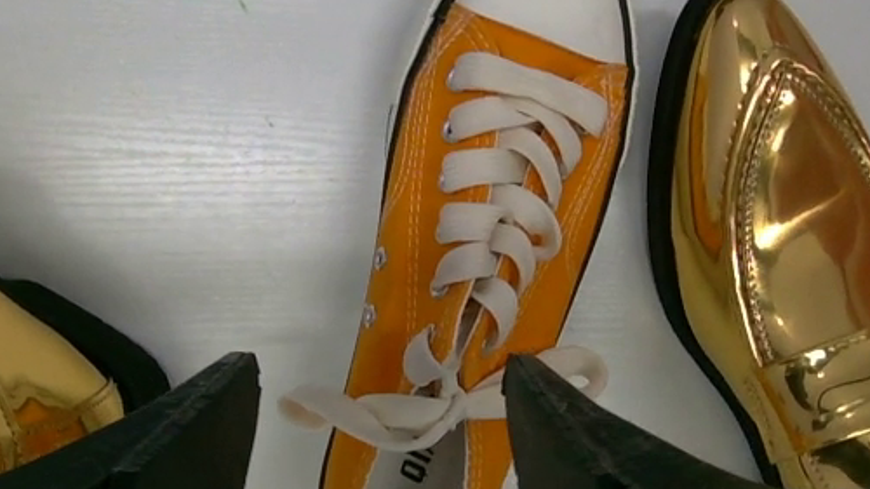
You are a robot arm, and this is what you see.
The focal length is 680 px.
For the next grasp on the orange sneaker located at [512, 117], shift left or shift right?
Right
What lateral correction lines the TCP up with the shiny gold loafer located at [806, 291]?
Right 5.5 in
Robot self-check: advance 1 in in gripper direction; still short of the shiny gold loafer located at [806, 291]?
Yes
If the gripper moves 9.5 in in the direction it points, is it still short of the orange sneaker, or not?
No
